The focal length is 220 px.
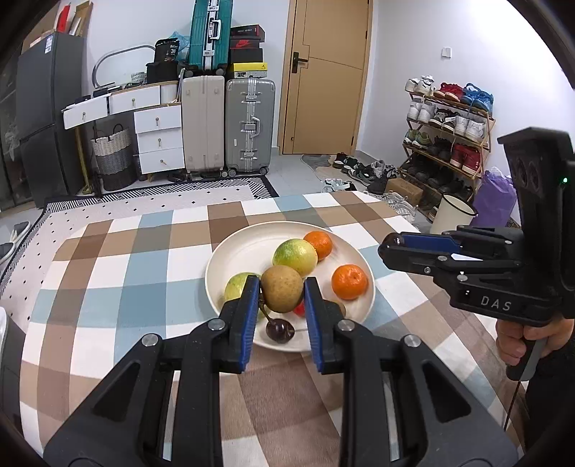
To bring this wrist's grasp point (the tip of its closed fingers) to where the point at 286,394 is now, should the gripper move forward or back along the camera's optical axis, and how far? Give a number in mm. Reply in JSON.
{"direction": "forward", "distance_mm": 27}

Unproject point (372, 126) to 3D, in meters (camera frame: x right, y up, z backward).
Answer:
(1.056, 1.158, -2.246)

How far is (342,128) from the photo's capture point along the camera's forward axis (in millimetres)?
2347

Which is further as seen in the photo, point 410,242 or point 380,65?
point 380,65

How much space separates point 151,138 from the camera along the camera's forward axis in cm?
128.0

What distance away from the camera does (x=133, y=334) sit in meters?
0.180

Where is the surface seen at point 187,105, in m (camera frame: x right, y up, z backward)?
(-0.642, 0.813, -1.246)

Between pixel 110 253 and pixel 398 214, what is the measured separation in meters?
0.558

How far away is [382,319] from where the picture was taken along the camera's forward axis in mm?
229

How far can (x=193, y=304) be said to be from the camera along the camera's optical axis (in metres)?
0.230

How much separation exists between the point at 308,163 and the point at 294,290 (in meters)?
2.078

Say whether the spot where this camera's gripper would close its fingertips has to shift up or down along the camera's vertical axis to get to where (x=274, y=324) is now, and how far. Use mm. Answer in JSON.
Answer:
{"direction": "down", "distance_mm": 57}

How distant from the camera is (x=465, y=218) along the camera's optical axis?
92.1 cm

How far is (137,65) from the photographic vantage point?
3.908 feet

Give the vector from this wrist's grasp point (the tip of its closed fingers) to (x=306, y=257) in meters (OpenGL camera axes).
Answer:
(0.028, -0.001, -0.116)

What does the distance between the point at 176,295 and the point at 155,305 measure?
3.0 centimetres

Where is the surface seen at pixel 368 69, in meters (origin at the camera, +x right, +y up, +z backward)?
(1.010, 1.833, -1.972)

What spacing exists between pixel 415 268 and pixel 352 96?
2.618 metres

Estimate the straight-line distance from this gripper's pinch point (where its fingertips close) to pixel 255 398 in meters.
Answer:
0.123

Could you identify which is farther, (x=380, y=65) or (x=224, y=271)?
(x=380, y=65)

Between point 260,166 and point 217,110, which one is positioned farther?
point 260,166

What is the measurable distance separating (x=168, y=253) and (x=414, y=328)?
0.349 m

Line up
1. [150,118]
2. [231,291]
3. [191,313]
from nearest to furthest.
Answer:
[231,291]
[191,313]
[150,118]

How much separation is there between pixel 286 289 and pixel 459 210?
1.267m

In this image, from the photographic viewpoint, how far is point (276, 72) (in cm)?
175.3

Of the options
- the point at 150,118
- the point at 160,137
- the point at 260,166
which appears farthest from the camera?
the point at 260,166

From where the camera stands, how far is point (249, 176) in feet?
5.456
